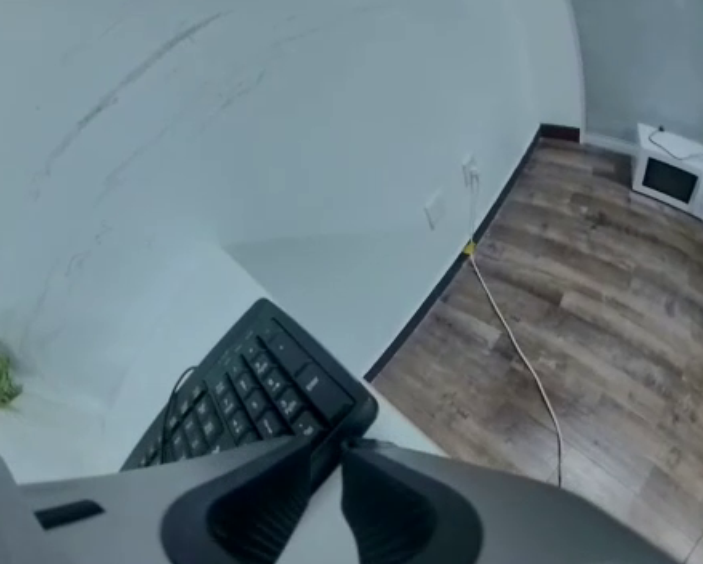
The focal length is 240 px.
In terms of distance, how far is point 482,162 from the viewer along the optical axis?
0.923 m

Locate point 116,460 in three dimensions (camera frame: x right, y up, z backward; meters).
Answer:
(-0.368, -0.271, -0.209)

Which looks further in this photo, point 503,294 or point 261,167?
point 503,294

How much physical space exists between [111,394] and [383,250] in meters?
0.767

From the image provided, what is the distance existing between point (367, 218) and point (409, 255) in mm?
234

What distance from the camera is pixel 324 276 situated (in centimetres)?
59.9

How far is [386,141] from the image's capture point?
0.588 metres

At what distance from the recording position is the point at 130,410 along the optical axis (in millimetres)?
260

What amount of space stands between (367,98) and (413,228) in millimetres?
394

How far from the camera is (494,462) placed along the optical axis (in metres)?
0.577

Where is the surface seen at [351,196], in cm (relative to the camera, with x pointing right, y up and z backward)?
(0.2, 20.6, -57.5)

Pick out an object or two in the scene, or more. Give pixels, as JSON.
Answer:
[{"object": "small white appliance", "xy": [676, 170]}, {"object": "pale cable", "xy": [516, 345]}]

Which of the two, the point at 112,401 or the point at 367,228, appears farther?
the point at 367,228

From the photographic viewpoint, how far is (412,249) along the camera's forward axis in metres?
0.796

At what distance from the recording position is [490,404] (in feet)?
2.270

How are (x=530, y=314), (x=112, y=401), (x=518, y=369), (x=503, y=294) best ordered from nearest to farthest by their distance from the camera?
(x=112, y=401) < (x=518, y=369) < (x=530, y=314) < (x=503, y=294)

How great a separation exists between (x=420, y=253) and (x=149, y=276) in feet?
2.529

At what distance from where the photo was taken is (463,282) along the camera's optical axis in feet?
3.333
